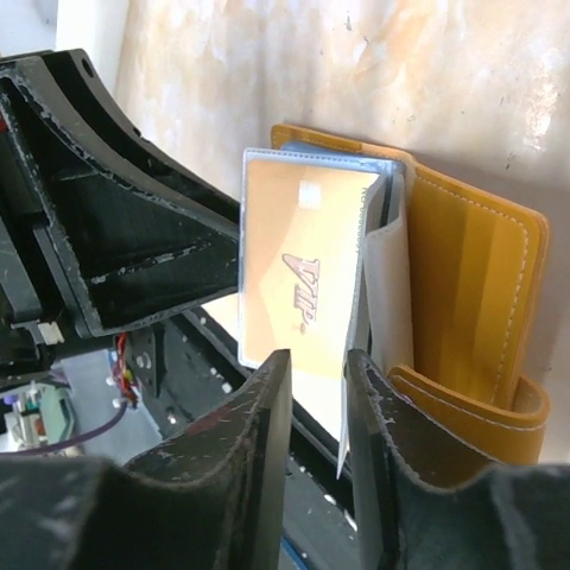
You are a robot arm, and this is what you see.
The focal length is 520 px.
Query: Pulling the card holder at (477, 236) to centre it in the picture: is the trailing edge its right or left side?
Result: right
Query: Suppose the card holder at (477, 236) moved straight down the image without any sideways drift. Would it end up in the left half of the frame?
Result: no
